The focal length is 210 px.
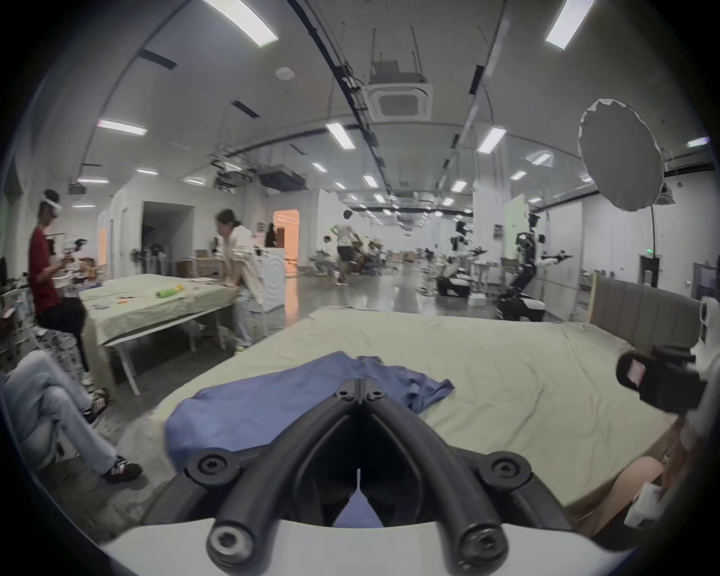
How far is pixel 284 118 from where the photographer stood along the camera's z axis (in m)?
4.966

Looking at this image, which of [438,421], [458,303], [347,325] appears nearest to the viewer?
[438,421]

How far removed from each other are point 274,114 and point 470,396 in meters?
7.611

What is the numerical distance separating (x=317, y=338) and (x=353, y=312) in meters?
0.422

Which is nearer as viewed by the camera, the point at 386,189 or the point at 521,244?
the point at 521,244

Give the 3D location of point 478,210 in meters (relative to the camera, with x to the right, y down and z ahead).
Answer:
(3.620, -2.384, 5.582)

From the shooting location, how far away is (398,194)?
325.53 inches

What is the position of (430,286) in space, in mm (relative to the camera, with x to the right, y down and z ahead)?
(1646, -55, 4788)

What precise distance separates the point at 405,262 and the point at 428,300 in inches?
161.91

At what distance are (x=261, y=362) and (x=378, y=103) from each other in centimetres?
378.5

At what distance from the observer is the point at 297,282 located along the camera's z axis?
537.4cm

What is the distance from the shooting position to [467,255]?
389.5cm

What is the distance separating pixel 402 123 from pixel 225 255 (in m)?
7.061

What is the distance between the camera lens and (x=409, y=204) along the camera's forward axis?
820.8 cm

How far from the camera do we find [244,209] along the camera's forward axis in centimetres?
699.9

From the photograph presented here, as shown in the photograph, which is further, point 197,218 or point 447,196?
point 447,196

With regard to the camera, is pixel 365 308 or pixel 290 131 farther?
pixel 290 131

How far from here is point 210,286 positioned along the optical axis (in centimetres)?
134.5

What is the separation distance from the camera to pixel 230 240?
4.952 feet

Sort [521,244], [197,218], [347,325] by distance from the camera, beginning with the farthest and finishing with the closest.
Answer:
[197,218], [521,244], [347,325]

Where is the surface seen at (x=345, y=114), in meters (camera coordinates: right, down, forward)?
(-0.425, -5.013, 4.793)

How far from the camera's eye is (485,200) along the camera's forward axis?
542.0cm

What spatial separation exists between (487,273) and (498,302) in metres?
1.442
